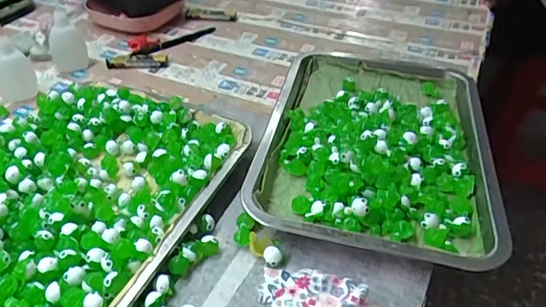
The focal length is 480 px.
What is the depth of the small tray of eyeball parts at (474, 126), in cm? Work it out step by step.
Endpoints: (240, 192), (500, 192)
Actual size ≈ 25.5 cm
Size in the image = 500 - 240 = 260 px
Distance = focal length * actual size / size in the image = 480 * 25.5 / 260 = 47.1 cm
